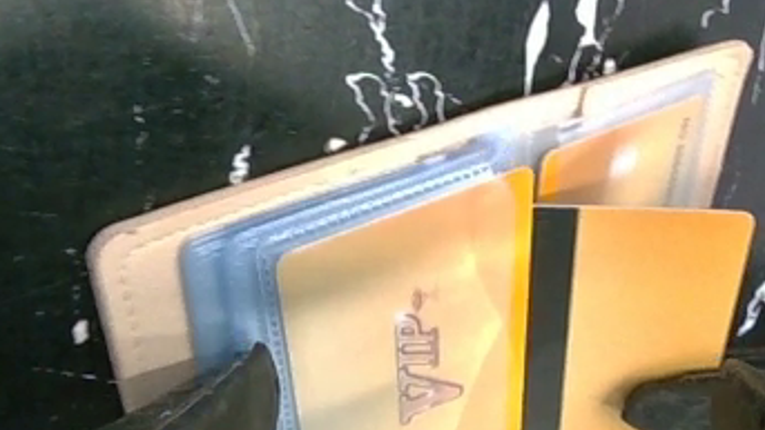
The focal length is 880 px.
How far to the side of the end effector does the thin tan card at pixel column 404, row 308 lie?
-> Left: 0.016m
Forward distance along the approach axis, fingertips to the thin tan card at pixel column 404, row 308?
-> 0.018m
